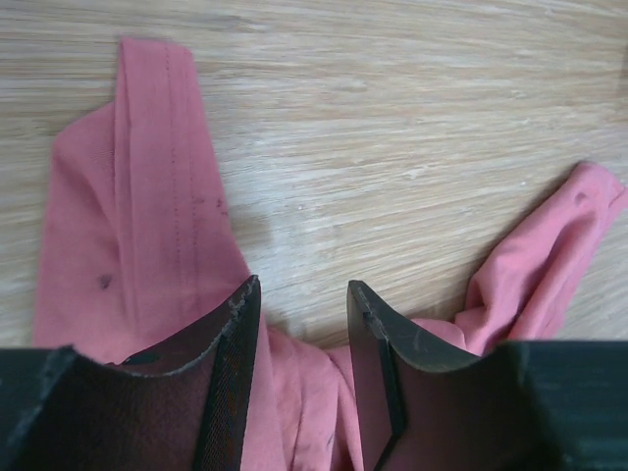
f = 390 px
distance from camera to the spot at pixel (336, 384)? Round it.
19 cm.
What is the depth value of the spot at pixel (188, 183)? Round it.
14 cm.
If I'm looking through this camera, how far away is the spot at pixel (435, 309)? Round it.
25 cm.
